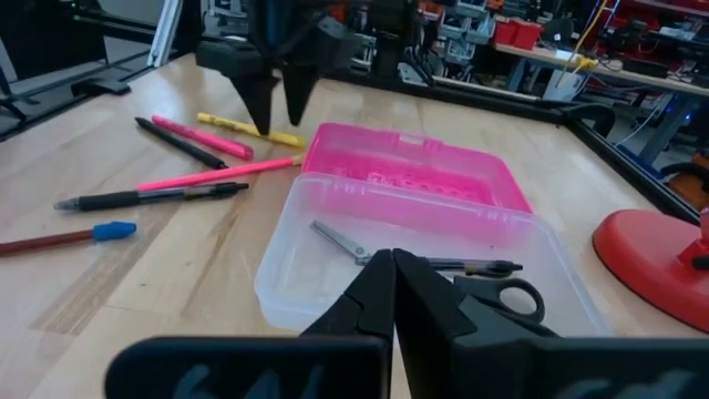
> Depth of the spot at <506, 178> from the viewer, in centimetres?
37.7 centimetres
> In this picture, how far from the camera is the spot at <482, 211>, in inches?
12.0 inches
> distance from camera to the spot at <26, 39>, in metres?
2.125 metres
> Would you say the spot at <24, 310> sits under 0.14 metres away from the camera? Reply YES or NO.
NO
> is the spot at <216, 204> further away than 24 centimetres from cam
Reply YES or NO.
YES
